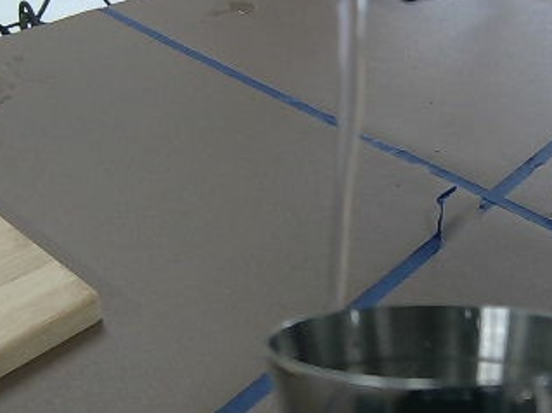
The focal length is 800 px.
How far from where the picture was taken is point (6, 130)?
54.7cm

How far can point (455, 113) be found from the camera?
0.600 m

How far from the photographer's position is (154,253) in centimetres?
45.0

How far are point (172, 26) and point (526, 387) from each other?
62.3cm

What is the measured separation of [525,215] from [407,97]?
16.3 centimetres

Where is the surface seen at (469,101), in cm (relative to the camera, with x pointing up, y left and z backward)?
(8.3, -15.2, -61.8)

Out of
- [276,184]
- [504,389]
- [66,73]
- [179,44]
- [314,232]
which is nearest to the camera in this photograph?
[504,389]

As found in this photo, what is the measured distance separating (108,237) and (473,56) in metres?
0.380

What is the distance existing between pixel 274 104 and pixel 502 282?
23.4 centimetres

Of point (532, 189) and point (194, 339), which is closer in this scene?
point (194, 339)

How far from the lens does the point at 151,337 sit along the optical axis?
0.398 meters

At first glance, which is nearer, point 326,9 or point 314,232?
point 314,232

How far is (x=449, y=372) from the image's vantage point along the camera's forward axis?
6.27 inches

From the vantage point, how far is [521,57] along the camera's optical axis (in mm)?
691

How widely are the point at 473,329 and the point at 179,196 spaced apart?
347mm

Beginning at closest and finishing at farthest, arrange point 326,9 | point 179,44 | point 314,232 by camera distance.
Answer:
point 314,232 < point 179,44 < point 326,9

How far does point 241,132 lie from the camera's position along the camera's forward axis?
0.561 metres

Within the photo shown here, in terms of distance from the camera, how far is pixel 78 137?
0.546m

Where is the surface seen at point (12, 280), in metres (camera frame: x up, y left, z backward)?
(-0.035, 0.125, -0.401)

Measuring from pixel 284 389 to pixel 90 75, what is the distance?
51.8cm

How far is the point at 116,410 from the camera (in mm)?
361

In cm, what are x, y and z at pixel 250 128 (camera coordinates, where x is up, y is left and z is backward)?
(5.4, 1.8, -56.6)

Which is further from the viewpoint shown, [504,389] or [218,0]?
[218,0]
